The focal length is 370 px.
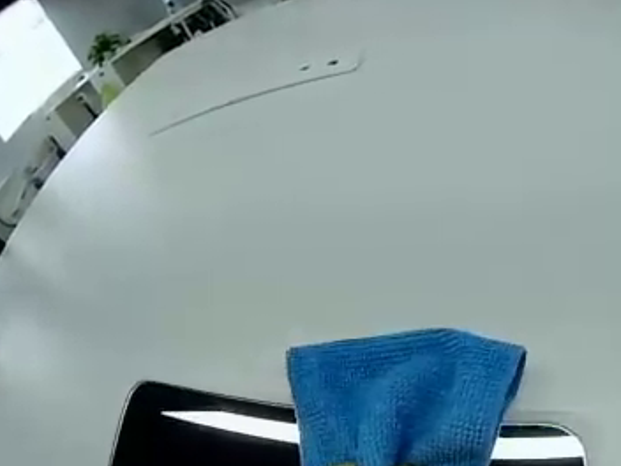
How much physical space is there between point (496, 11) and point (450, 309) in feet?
1.403

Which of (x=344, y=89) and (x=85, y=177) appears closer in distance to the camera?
(x=344, y=89)

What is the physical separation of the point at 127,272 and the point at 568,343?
29.5 centimetres

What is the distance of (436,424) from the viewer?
0.097 metres

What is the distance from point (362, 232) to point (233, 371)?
100 millimetres

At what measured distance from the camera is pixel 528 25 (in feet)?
1.064

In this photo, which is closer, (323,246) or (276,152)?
(323,246)

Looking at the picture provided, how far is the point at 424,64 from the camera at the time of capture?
310 millimetres

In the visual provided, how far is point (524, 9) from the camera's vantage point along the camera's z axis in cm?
36.3

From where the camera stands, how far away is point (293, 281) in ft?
0.649

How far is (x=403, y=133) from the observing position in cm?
24.9

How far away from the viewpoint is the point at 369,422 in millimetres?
102

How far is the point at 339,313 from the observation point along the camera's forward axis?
6.86 inches

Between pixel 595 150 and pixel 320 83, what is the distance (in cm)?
25.4

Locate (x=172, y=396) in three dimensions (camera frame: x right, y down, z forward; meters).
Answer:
(-0.077, 0.083, 0.176)

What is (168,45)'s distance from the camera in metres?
3.924

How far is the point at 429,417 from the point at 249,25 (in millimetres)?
807

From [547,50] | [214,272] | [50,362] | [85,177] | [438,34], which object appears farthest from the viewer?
[85,177]

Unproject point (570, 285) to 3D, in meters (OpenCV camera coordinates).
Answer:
(0.117, 0.019, 0.137)

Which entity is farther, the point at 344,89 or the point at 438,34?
the point at 438,34

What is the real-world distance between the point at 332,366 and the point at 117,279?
22.4 centimetres

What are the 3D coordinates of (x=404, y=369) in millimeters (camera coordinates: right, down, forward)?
(29, 42, 108)

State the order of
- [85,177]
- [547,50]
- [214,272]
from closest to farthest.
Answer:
1. [214,272]
2. [547,50]
3. [85,177]
